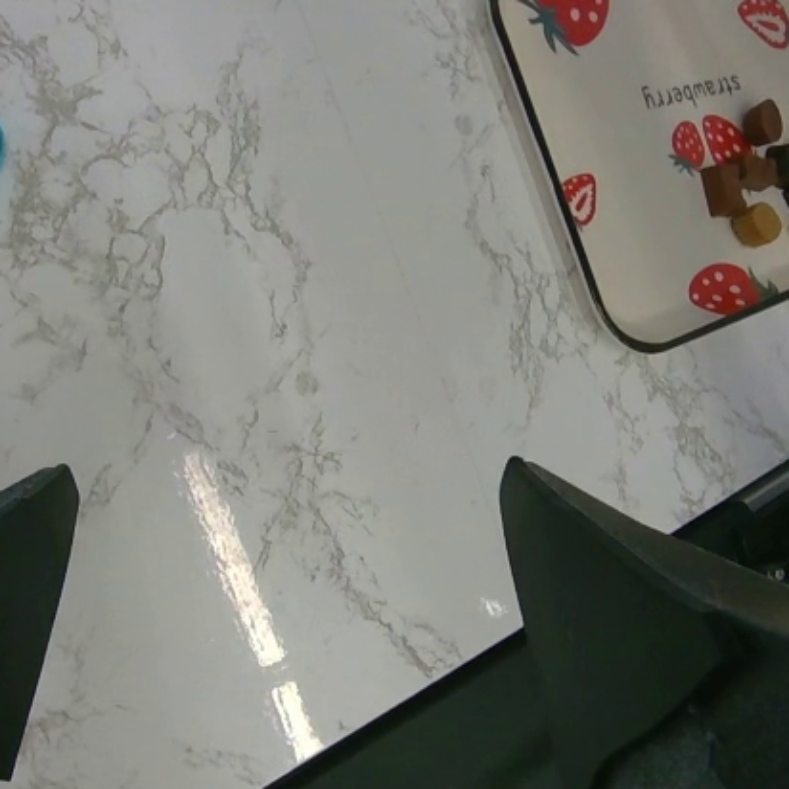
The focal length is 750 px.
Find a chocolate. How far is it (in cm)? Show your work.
Location: (722, 180)
Opposite edges: (718, 165), (728, 215)
Apparent size = sqrt((728 - 718)**2 + (215 - 165)**2) = 51 px
Real size ~ 3.6 cm
Depth = focal length * real size / apparent size = 750 * 3.6 / 51 = 52.9 cm
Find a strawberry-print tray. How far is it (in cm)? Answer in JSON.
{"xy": [640, 48], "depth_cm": 51.9}
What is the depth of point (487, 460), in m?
0.42
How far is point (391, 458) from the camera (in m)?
0.40
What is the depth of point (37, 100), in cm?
35.0
